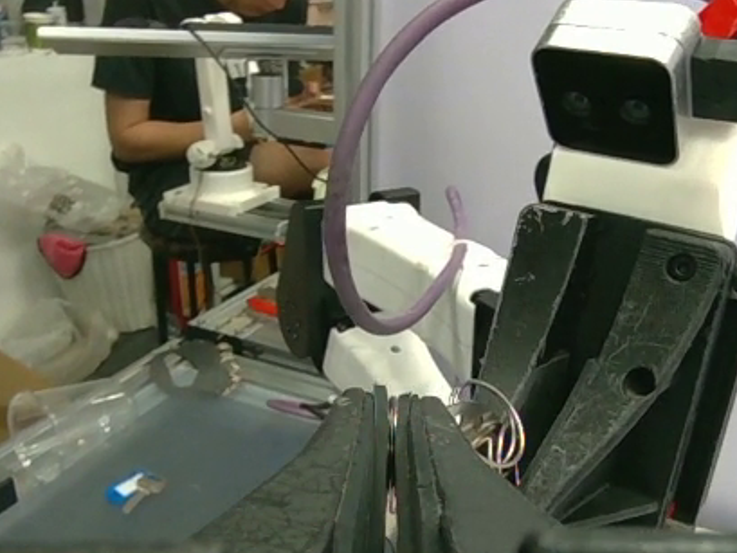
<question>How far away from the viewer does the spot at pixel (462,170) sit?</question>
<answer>0.69 m</answer>
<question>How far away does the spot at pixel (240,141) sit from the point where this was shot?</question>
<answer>1.45 m</answer>
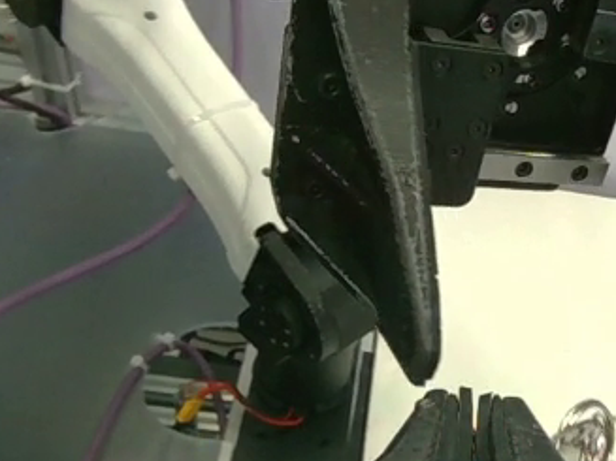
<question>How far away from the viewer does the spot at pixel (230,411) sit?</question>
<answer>0.56 m</answer>
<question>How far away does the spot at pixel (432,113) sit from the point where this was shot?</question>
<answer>0.23 m</answer>
